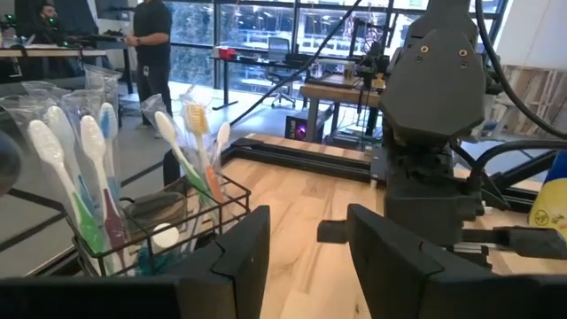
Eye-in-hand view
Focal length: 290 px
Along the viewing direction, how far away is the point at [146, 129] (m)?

3.40m

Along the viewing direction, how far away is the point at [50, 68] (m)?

2.92m

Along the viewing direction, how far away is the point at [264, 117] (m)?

4.31m

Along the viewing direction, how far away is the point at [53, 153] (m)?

0.20m

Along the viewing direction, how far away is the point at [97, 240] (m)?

0.21m

